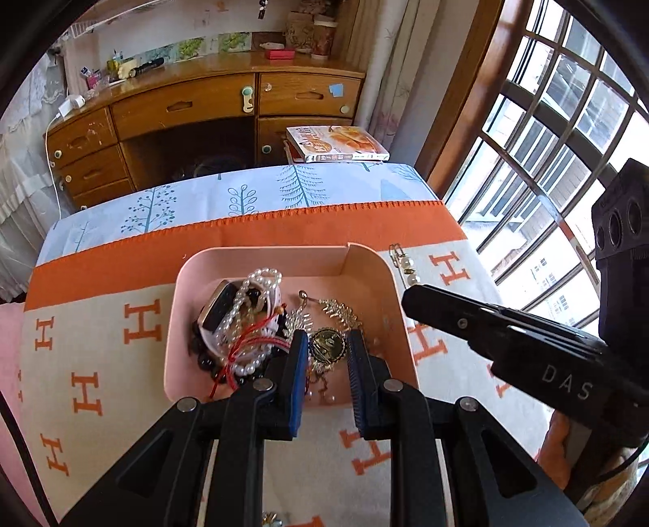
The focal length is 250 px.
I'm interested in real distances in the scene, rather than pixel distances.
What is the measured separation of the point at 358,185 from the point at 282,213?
12.5 centimetres

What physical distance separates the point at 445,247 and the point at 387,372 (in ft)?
0.86

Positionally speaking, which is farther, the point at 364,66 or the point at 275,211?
the point at 364,66

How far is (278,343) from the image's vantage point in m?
0.17

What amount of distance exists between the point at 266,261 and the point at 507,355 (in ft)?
0.63

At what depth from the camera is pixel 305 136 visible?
586 millimetres

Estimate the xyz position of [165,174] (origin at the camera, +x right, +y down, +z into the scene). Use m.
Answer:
(-0.722, -0.461, 0.908)

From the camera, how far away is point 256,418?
0.06 metres

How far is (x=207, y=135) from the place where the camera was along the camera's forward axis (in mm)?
763

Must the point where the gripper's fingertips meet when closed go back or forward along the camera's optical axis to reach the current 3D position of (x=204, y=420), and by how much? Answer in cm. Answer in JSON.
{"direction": "back", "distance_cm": 6.9}

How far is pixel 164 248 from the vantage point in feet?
0.77

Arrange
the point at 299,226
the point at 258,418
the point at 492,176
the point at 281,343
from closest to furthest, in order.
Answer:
the point at 258,418
the point at 281,343
the point at 299,226
the point at 492,176

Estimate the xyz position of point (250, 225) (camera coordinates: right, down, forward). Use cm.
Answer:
(-8.1, -5.7, 26.8)

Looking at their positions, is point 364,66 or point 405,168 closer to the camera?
point 405,168

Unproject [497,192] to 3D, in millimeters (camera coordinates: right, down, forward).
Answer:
(948, -451, 1061)

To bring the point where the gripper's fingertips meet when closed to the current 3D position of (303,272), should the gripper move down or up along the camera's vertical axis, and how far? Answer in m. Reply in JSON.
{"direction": "up", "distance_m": 0.038}

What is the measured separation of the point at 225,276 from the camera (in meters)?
0.22

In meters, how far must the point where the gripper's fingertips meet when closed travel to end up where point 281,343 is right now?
0.05

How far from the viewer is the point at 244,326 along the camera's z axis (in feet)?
0.60

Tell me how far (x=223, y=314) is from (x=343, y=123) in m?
0.82

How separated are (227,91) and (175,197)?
530 millimetres

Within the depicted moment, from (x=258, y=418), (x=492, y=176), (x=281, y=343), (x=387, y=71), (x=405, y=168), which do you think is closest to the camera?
(x=258, y=418)

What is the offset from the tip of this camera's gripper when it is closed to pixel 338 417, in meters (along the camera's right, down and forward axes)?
(0.012, 0.080, 0.049)

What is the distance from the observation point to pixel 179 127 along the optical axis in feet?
2.22

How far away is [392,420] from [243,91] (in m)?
0.82

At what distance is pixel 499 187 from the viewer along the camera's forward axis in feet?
3.38

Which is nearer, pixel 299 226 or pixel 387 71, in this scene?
pixel 299 226
